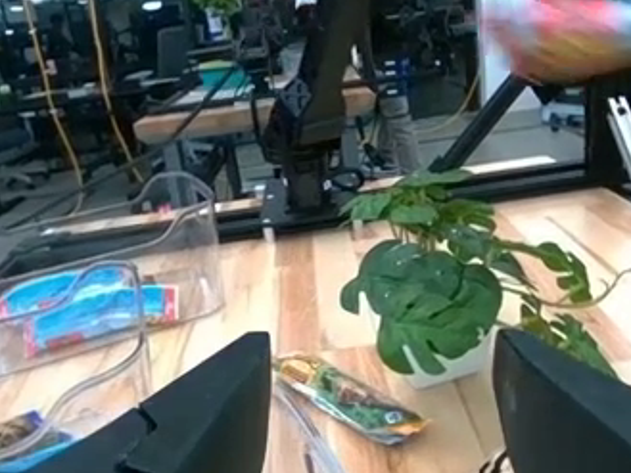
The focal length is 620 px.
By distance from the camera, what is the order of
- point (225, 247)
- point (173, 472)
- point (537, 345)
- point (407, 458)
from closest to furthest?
point (173, 472)
point (537, 345)
point (407, 458)
point (225, 247)

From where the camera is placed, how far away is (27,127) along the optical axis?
3.97m

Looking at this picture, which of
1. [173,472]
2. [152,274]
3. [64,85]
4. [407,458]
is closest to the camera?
[173,472]

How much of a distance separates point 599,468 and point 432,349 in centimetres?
29.9

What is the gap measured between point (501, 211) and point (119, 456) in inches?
28.81

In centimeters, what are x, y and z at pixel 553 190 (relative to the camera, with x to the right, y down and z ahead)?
(30.5, -5.9, 78.7)

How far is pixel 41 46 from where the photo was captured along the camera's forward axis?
152.09 inches

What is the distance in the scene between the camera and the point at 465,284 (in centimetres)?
36.2

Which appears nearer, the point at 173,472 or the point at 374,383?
the point at 173,472

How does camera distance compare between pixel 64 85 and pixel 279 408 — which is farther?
pixel 64 85

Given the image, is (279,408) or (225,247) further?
(225,247)

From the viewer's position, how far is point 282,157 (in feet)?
2.43

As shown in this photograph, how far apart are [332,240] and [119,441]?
0.66 meters

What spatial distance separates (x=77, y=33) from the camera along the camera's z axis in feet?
12.54

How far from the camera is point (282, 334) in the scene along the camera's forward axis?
529 millimetres

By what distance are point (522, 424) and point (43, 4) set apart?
4.30 meters

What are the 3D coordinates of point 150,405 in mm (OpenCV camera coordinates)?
(-20, 21, 76)

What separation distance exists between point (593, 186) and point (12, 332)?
0.67 meters

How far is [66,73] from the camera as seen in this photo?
3886 millimetres

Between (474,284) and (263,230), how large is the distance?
1.498 feet

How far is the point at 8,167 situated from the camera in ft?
13.27

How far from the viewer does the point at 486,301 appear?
1.181 feet

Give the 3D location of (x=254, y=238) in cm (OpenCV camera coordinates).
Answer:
(-7.6, 0.3, 78.3)
